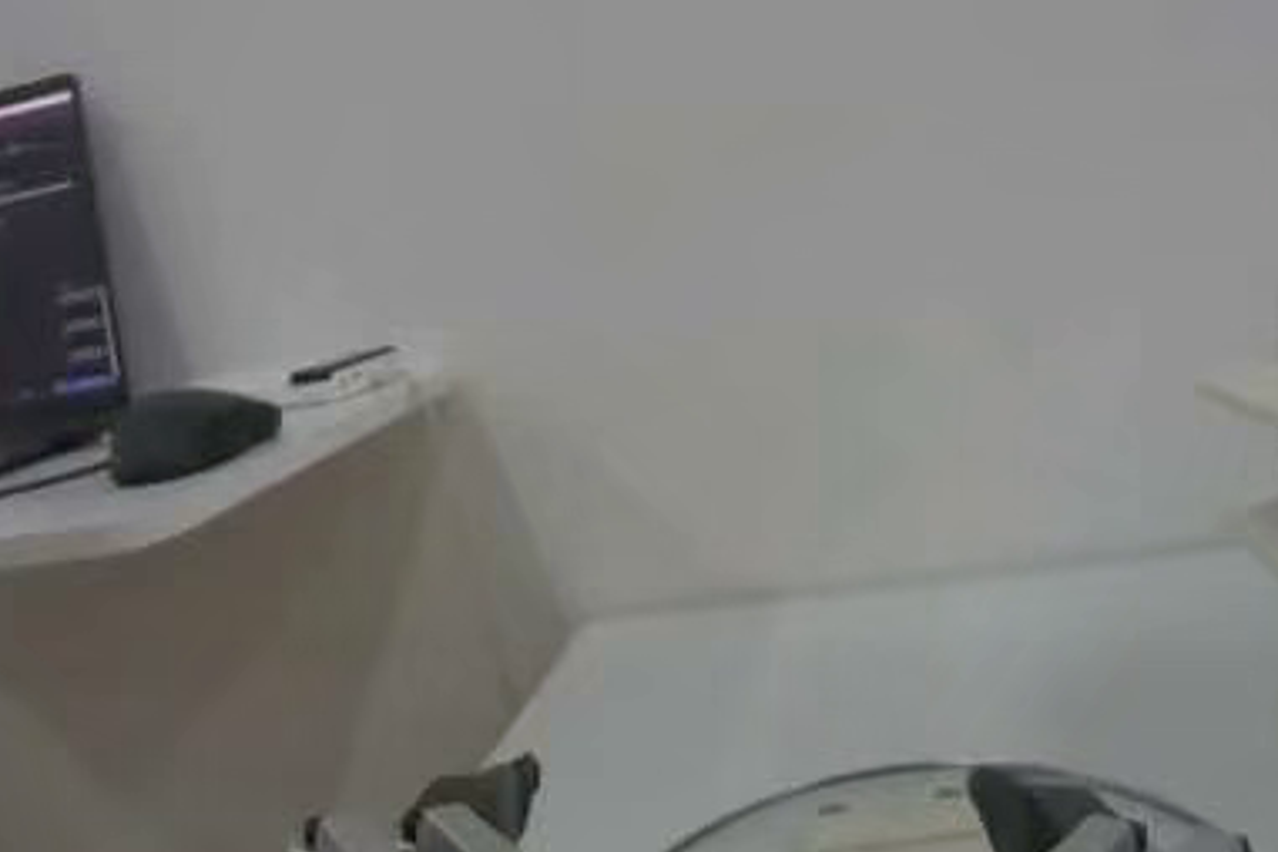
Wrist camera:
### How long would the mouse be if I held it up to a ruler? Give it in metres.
Approximately 0.089 m.

